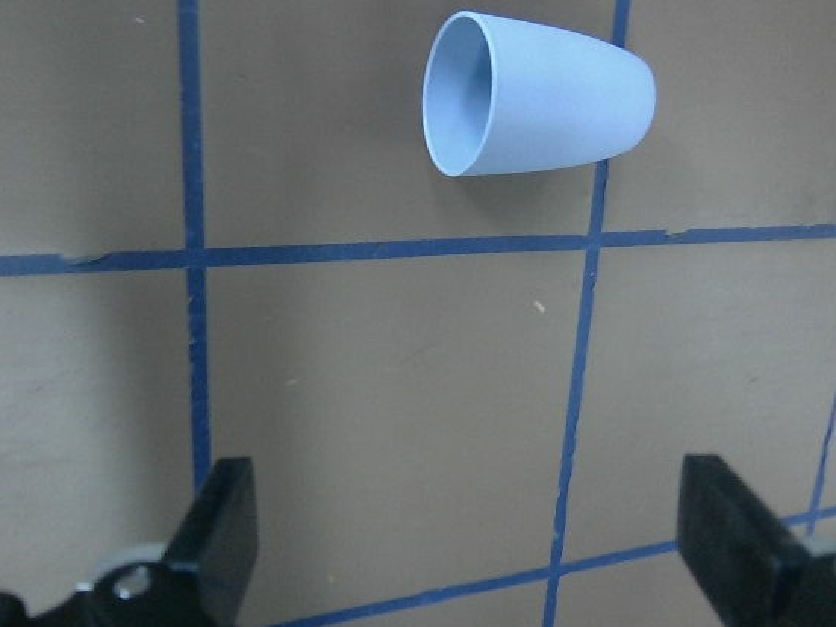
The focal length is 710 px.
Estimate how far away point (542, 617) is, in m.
0.517
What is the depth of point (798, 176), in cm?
48.3
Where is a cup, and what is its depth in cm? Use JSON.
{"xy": [521, 96], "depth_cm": 32.4}
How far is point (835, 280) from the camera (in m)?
0.521
